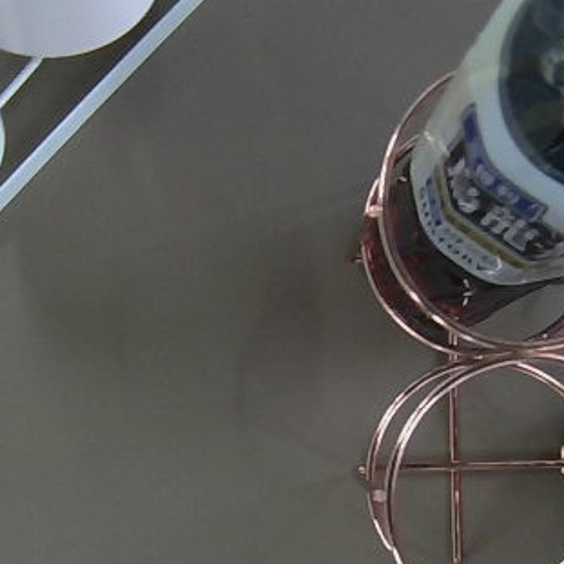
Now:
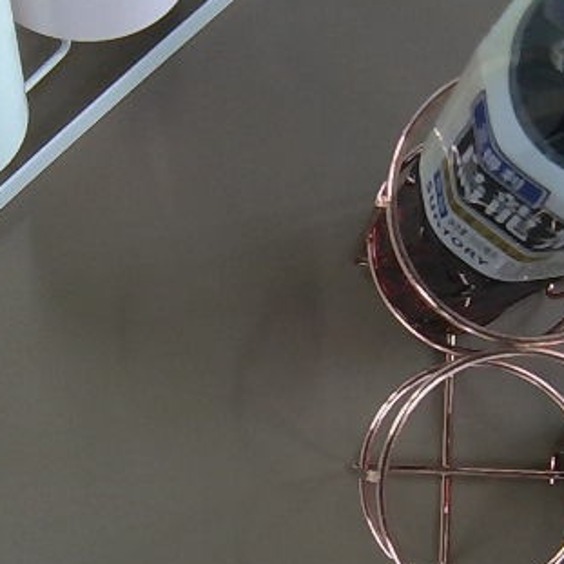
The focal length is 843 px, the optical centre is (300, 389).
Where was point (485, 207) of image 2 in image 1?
moved
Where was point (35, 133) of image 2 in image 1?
[12, 149]
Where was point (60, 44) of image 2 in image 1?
[31, 60]
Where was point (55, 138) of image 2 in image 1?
[33, 153]
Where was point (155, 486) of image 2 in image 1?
[161, 501]
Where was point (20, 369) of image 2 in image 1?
[16, 390]
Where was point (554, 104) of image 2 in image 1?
moved
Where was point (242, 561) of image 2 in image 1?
out of view
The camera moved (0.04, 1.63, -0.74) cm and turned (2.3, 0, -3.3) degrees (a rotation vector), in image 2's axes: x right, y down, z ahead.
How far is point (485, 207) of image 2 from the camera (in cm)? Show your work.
Match in image 1: it moved, so can't triangulate
Estimated depth: about 22.2 cm
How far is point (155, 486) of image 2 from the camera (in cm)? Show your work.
Match in image 1: (161, 501)
Lens distortion: small
Without the rotation = (161, 501) rotated by (-2.3, 0, 3.3) degrees = (153, 527)
Parallax in y = 527 - 486 = 41 px
Pixels from centre = 527 - 389 = 138 px
Depth = (focal length * move down - pixels from centre * move ahead) / parallax = (843 * 1.63 - 138 * (-0.74)) / 41 = (1374.09 - (-102.12)) / 41 = 1476.21 / 41 = 36.0 cm
